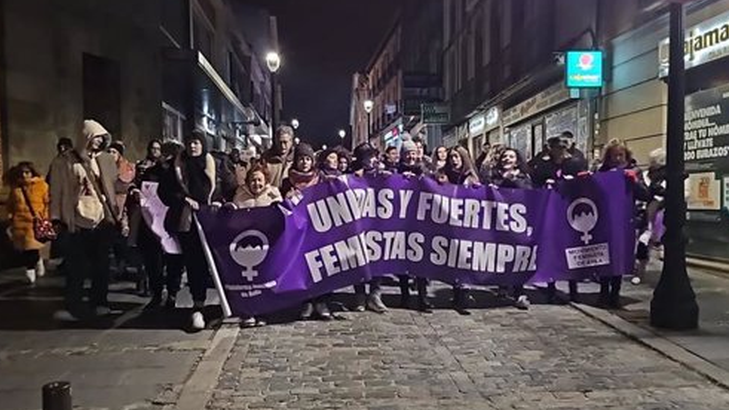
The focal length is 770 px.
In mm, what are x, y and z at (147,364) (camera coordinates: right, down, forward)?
(-1830, 1350, 6484)

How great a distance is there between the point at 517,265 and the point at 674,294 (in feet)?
6.32

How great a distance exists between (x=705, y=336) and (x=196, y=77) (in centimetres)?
1985

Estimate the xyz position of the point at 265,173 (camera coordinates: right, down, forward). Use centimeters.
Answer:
(-110, -35, 852)

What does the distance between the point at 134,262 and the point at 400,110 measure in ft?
119

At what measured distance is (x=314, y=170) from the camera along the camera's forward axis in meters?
8.81

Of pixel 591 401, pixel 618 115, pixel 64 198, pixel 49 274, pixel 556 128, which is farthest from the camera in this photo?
pixel 556 128

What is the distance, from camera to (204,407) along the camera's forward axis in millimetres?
5289

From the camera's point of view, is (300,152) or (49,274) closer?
(300,152)

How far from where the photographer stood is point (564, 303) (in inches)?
360

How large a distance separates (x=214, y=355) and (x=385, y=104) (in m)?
60.2

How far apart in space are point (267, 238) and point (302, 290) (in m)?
0.69

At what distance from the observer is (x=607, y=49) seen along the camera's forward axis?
15572 mm

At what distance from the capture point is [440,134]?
43097 mm

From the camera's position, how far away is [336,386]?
228 inches

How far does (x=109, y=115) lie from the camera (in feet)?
60.6

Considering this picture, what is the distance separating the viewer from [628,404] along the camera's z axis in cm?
526

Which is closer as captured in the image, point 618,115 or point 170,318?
point 170,318

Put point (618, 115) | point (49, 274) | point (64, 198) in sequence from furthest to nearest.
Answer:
point (618, 115) → point (49, 274) → point (64, 198)

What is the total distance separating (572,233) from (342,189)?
9.29ft

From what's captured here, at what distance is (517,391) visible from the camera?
5.63 meters

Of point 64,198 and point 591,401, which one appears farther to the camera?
point 64,198

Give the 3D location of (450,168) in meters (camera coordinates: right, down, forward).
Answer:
(1.06, -0.44, 9.35)
